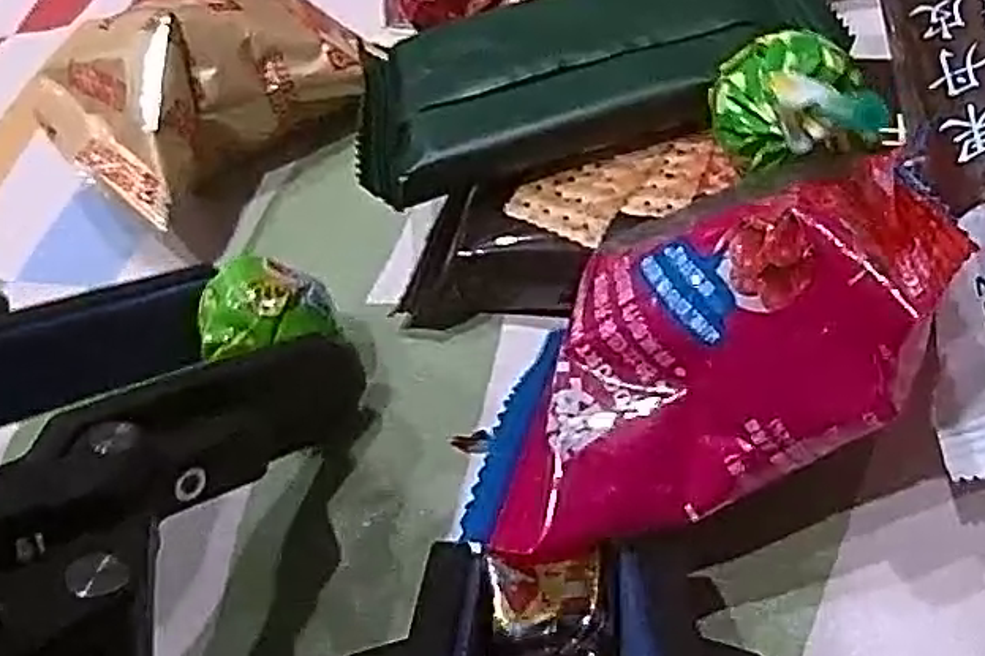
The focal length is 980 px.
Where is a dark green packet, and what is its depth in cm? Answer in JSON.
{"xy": [513, 92], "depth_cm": 16.8}
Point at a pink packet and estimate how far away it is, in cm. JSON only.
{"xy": [758, 335], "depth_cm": 10.8}
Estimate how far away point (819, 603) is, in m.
0.12
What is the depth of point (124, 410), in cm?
12.3
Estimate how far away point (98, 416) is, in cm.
12.0
